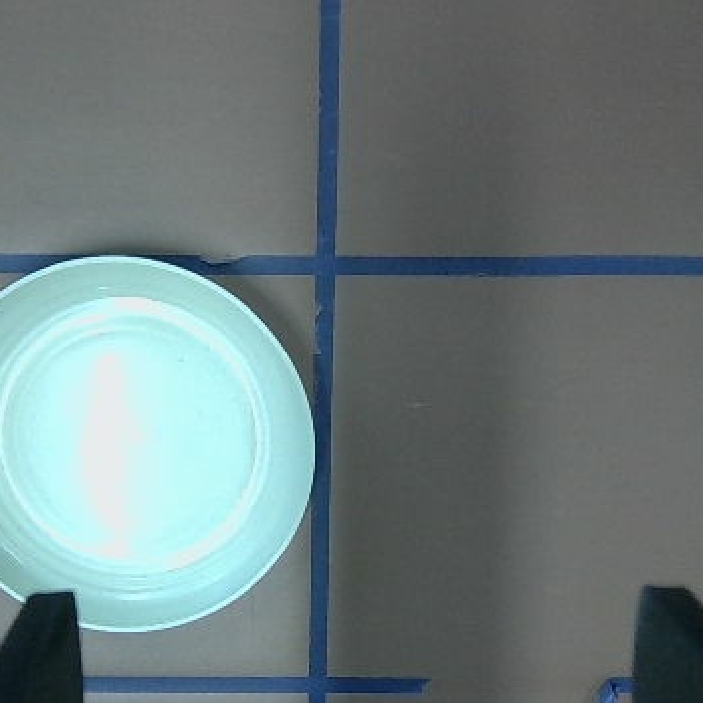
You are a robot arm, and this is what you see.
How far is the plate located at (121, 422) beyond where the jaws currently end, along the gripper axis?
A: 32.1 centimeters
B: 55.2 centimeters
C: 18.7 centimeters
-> A
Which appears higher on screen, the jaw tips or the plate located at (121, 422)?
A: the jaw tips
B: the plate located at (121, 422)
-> B
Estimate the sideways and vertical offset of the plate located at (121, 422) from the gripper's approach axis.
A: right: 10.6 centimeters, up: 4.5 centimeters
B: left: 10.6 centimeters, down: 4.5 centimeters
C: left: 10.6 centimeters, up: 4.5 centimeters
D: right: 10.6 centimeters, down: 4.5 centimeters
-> B
